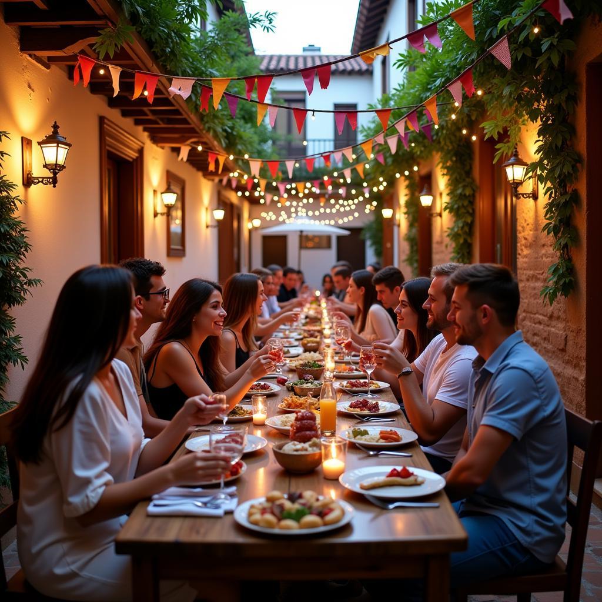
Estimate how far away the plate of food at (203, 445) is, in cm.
254.1
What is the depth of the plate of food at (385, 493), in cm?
203.1
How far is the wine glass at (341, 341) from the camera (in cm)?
442.6
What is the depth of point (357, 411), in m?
3.180
